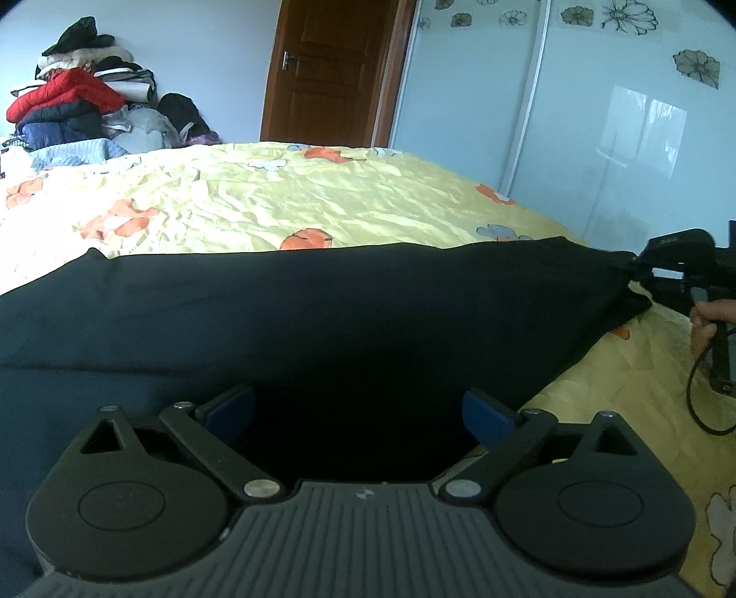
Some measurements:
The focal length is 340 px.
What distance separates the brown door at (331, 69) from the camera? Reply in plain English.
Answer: It's 197.4 centimeters away.
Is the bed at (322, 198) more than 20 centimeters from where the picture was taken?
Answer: yes
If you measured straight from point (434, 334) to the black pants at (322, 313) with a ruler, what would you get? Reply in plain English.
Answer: Approximately 5.5 centimeters.
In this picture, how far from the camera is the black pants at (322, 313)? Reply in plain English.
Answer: That's 16.1 centimeters.
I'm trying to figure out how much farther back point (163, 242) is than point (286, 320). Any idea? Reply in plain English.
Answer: Estimated 9.2 centimeters.
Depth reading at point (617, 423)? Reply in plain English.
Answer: Roughly 7.4 centimeters.
